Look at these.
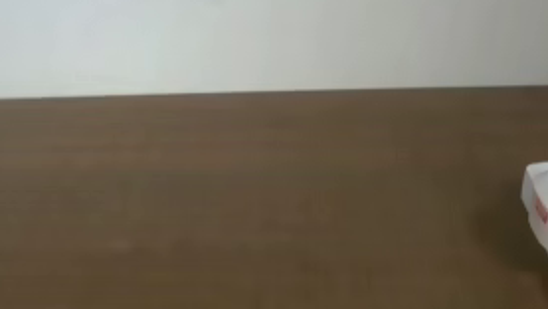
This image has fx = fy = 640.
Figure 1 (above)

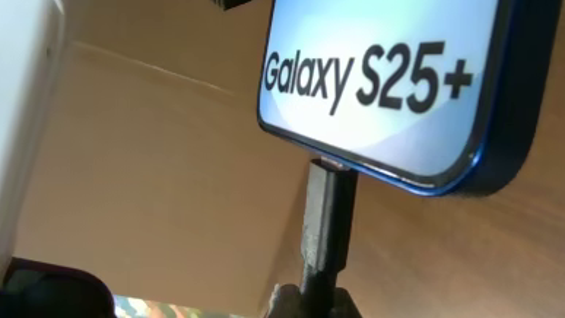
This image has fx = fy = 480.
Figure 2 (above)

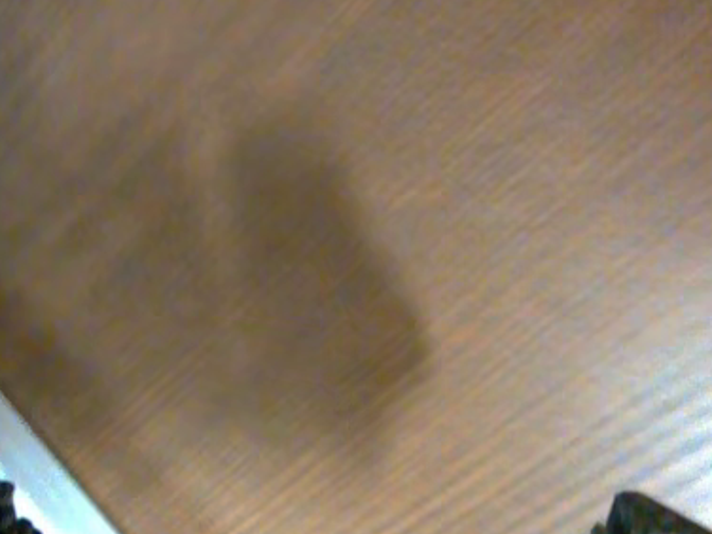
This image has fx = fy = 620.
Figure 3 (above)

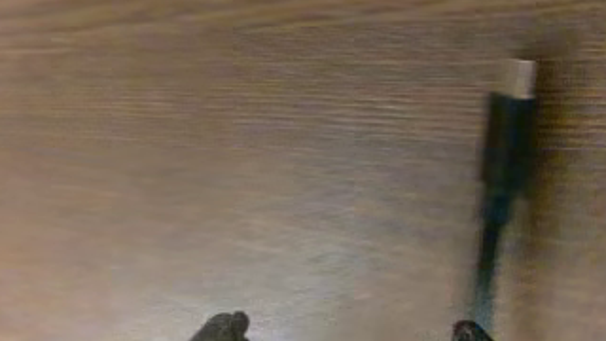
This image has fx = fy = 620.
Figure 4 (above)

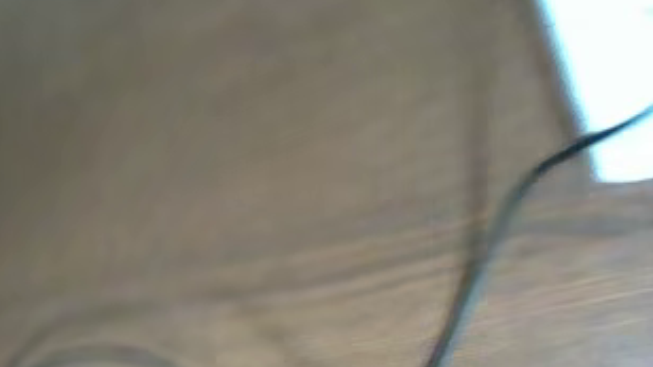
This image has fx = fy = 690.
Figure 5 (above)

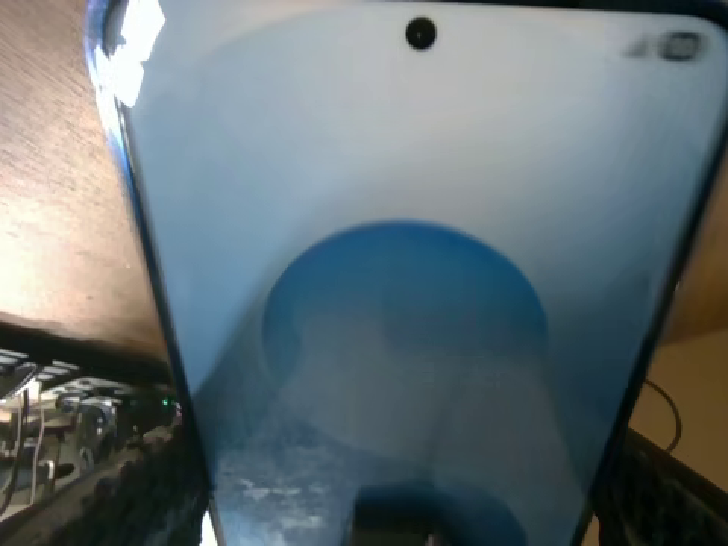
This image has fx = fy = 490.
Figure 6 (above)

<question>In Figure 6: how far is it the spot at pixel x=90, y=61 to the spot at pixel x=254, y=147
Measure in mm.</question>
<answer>211 millimeters</answer>
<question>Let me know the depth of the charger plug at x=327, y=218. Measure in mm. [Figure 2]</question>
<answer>89 millimeters</answer>
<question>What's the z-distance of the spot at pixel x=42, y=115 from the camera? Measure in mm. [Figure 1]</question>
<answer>609 millimeters</answer>
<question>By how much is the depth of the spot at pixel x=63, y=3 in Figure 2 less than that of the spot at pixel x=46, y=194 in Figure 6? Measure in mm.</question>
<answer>82 millimeters</answer>
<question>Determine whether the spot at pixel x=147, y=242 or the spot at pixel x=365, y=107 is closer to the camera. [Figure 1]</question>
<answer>The spot at pixel x=147, y=242</answer>
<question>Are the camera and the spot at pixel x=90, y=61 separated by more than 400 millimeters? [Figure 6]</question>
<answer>No</answer>
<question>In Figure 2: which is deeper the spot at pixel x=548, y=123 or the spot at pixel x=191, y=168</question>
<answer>The spot at pixel x=191, y=168</answer>
